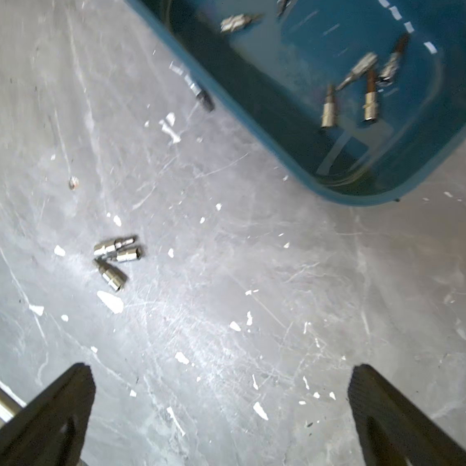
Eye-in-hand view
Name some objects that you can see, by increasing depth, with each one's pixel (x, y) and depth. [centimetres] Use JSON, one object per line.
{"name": "silver metal connector", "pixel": [387, 74], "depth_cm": 21.8}
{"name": "silver metal connector", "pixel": [370, 106], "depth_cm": 21.9}
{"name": "silver metal connector", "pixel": [369, 59], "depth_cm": 22.0}
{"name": "silver metal connector", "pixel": [329, 116], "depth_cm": 22.3}
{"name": "silver metal connector", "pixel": [234, 23], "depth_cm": 23.3}
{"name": "silver metal connector", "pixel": [134, 253], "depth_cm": 24.1}
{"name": "silver metal connector", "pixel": [115, 279], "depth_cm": 24.3}

